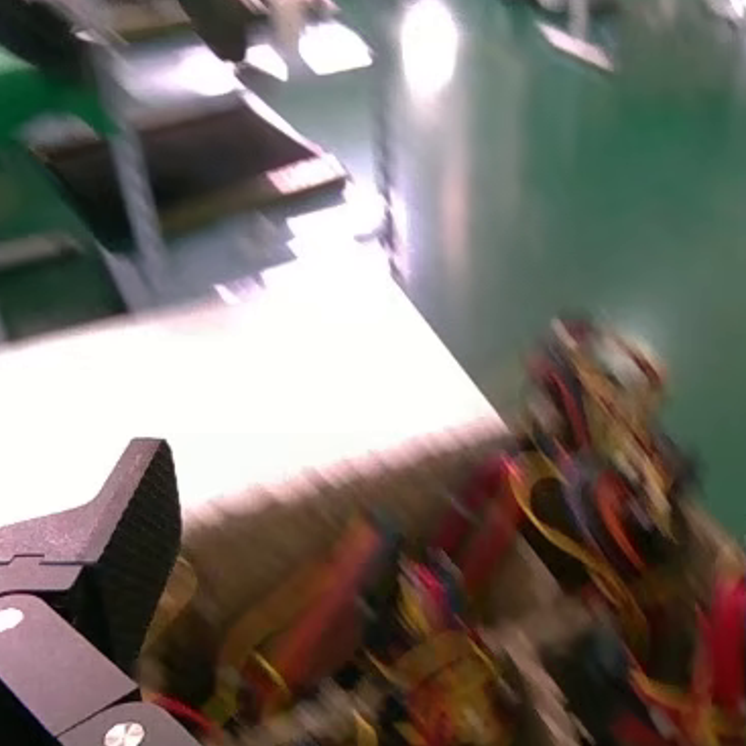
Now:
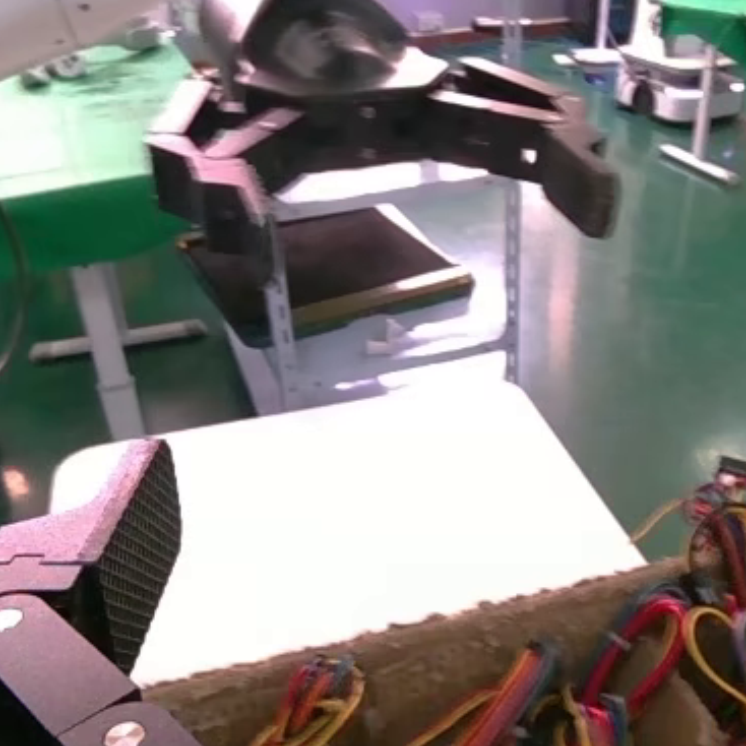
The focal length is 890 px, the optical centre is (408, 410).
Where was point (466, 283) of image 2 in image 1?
[340, 177]
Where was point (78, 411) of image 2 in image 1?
out of view
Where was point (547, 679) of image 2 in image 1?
[385, 553]
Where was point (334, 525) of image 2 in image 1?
[200, 429]
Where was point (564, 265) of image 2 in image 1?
[450, 162]
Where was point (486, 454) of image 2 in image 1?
[358, 347]
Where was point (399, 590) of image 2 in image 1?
hidden
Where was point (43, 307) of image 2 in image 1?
out of view
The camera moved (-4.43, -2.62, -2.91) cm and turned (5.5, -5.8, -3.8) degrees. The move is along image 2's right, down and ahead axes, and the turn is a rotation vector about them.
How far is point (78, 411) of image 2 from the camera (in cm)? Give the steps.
Match in image 1: out of view, so can't triangulate
Estimated depth ≈ 229.0 cm
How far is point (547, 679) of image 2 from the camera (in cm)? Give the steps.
Match in image 1: (385, 553)
Lens distortion: small
Without the rotation = (385, 553) rotated by (-5.5, 5.8, 3.8) degrees = (463, 644)
Parallax in x = 463 - 547 = -84 px
Pixels from centre = 463 - 408 = 55 px
Depth = (focal length · move right - pixels from centre · move ahead) / parallax = (890 · (-4.43) - 55 · (-2.91)) / (-84) = (-3942.7 - (-160.05)) / (-84) = -3782.65 / (-84) = 45.0 cm
